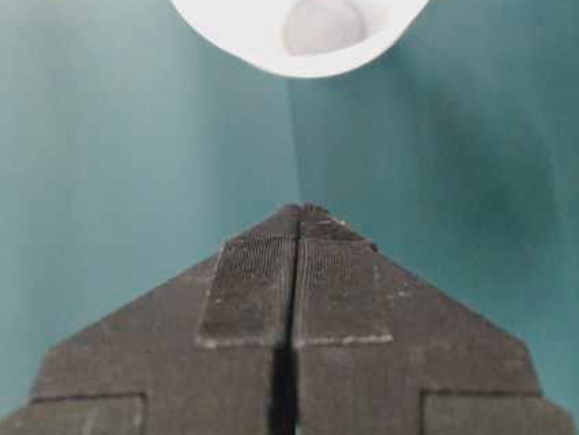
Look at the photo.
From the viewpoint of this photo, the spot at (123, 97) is thirty centimetres away.
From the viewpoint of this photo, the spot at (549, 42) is twenty-nine centimetres away.
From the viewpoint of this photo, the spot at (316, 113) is thirty centimetres away.
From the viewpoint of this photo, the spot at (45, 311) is twenty-nine centimetres away.
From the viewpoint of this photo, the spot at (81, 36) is thirty-one centimetres away.
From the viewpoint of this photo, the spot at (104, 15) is thirty-one centimetres away.
